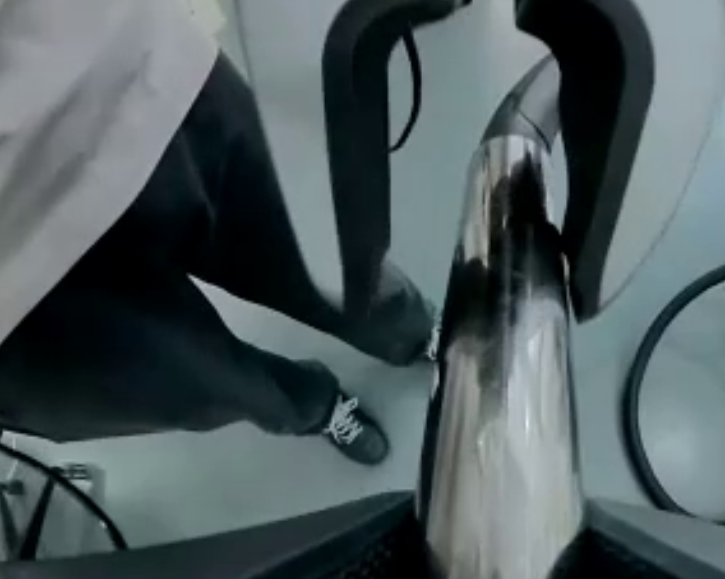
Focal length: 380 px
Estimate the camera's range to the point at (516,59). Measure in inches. The point at (516,59) sits about 54.4 in away.
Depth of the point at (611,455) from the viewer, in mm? About 714 mm from the camera.
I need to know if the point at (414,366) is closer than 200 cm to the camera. yes
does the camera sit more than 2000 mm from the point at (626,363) no
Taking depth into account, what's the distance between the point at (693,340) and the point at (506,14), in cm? Best guess: 171.1 cm.
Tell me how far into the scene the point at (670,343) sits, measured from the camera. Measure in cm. Looks like 76.4 cm.
